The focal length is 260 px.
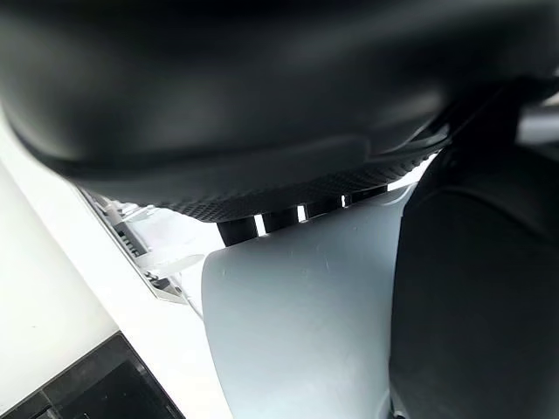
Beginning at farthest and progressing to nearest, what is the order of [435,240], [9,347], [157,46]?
1. [9,347]
2. [435,240]
3. [157,46]

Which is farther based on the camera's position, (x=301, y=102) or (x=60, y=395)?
(x=60, y=395)

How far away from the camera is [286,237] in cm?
8.8

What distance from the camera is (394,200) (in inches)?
3.36

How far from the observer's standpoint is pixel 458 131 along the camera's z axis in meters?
0.066

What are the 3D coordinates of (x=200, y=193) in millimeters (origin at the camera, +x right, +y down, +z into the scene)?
(-24, -7, 70)

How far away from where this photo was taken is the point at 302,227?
0.089 m

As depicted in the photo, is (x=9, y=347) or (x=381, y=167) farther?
(x=9, y=347)

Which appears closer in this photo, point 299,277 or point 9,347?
point 299,277

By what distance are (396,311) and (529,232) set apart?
3.7 centimetres

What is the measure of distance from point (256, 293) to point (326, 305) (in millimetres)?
22

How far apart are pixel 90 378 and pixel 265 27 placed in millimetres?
455

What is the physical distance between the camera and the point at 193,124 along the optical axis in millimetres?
54

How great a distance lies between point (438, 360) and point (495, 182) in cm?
4.3

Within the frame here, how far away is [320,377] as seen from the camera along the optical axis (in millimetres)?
72

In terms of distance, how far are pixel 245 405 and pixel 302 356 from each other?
2.1cm

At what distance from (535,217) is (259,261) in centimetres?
6.9

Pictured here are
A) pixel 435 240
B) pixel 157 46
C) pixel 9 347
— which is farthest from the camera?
pixel 9 347

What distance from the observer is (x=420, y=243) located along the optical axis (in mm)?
72

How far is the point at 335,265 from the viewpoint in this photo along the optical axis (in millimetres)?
84

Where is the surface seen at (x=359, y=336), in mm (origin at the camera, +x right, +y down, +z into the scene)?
(19, 33, 75)

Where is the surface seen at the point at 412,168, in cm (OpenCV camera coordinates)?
(3.6, -1.5, 7.8)

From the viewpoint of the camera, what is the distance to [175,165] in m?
0.061
